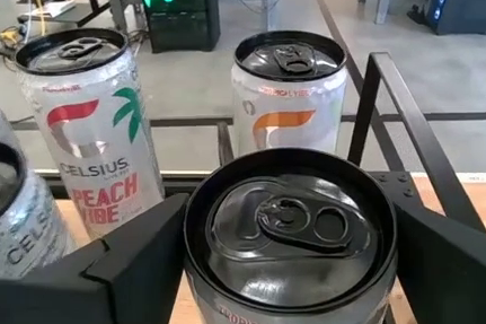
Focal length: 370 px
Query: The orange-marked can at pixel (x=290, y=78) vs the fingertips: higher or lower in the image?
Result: Higher
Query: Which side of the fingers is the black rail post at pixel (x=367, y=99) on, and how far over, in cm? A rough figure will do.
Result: Right: 6 centimeters
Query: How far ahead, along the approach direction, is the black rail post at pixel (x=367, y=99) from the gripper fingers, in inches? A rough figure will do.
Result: 6 inches
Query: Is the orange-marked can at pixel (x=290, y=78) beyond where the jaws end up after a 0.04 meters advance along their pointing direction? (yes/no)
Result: Yes
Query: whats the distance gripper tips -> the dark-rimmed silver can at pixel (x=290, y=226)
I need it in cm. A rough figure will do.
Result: 2 centimeters
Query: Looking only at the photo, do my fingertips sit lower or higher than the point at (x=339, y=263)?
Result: Higher
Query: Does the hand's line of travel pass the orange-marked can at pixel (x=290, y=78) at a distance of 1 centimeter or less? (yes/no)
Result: No
